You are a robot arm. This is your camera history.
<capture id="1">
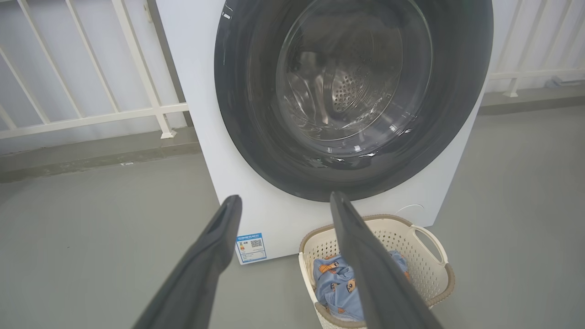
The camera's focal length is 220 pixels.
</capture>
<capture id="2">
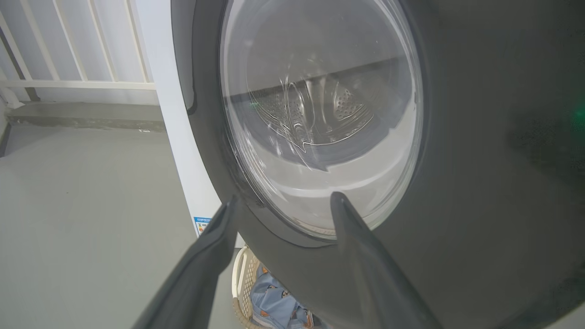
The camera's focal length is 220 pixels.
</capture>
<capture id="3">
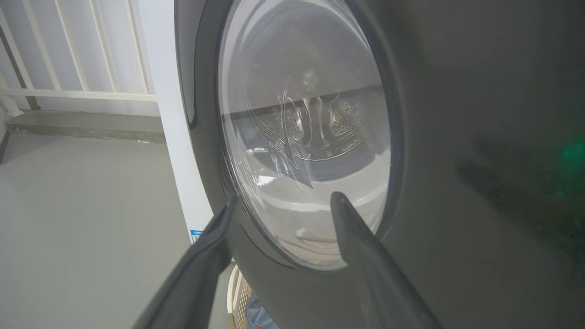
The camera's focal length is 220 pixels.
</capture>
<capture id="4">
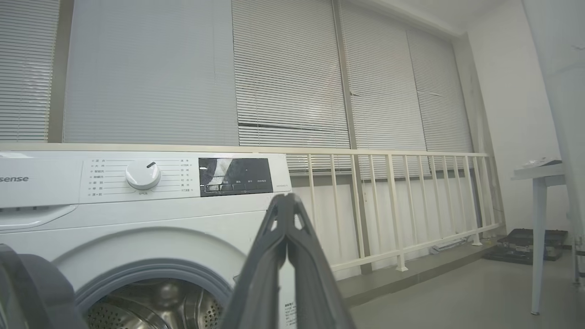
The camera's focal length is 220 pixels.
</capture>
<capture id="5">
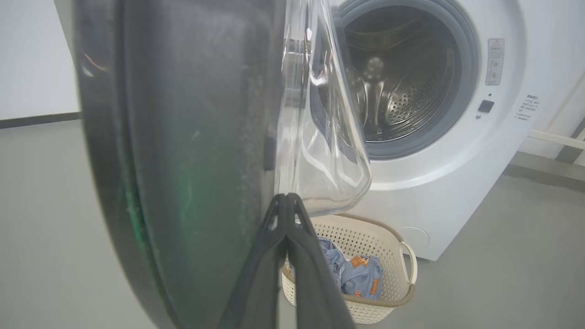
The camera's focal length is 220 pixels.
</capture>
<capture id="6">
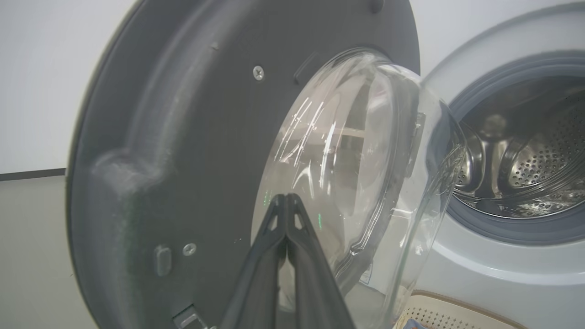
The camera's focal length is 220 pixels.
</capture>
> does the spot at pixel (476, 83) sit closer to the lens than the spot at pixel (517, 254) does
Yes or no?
yes
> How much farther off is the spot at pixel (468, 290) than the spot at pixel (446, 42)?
0.119m
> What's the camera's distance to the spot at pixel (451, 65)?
0.358m
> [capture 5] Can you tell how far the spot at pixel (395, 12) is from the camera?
0.397m
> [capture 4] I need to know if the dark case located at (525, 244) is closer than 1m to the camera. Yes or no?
no
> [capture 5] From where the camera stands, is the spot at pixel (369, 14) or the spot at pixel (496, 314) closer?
the spot at pixel (369, 14)
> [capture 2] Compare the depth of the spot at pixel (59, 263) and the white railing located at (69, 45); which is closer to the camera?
the spot at pixel (59, 263)
